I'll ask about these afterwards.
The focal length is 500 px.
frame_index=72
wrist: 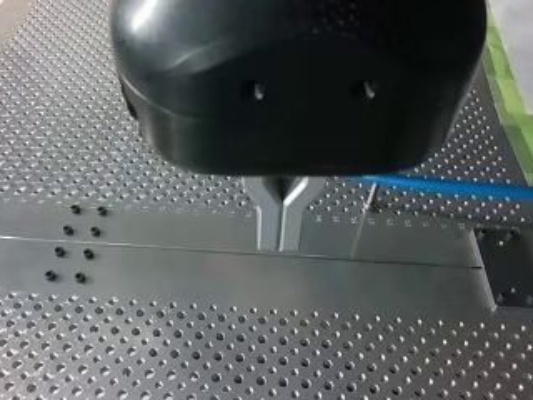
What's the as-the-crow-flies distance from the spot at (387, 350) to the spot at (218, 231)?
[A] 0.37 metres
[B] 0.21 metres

B

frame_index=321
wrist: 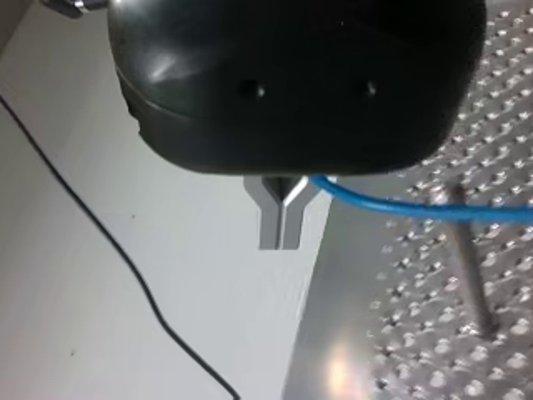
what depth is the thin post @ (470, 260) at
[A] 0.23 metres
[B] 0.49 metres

A

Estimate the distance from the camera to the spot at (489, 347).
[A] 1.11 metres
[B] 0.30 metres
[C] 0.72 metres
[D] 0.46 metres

B

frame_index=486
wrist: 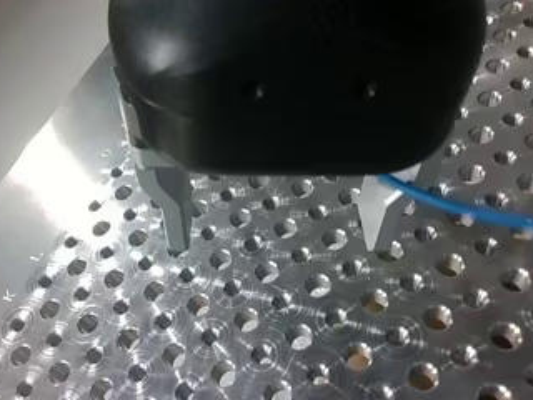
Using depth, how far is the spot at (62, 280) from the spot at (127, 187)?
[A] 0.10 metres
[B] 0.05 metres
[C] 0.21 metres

B

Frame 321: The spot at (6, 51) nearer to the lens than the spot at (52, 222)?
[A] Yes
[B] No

B

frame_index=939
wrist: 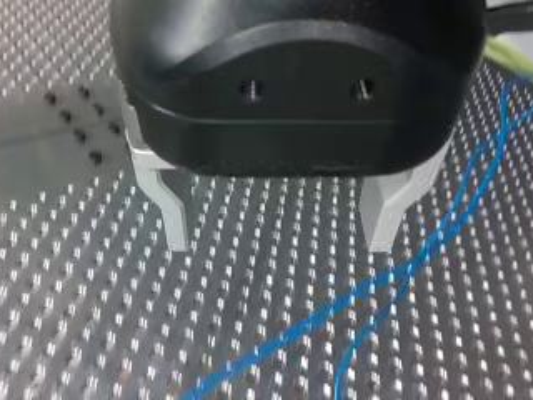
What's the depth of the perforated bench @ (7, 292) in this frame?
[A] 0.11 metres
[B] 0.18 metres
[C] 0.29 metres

C

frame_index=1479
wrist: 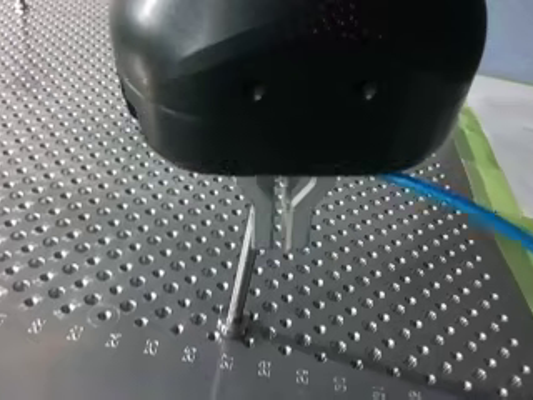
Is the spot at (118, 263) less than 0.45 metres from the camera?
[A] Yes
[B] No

A

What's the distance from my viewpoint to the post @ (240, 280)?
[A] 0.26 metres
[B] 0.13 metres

A

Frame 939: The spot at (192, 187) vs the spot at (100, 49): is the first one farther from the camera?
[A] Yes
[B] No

B

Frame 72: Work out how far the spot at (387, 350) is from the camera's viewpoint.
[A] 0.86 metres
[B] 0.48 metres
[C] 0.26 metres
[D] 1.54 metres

B

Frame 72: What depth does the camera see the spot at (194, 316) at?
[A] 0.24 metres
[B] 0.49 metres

B

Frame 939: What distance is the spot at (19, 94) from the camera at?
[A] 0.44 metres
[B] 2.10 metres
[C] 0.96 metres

A

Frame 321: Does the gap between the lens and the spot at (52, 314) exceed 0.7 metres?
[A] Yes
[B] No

A

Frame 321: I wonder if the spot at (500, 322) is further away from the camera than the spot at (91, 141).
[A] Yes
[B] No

B

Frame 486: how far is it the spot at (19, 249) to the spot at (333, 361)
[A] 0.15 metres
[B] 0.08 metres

A

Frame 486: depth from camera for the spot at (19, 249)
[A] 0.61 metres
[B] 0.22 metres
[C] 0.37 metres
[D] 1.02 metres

B

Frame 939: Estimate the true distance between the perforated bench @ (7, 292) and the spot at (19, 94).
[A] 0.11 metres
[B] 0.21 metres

B

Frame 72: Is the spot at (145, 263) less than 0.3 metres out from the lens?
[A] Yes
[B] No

B

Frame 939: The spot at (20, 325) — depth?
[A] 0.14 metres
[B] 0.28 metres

B

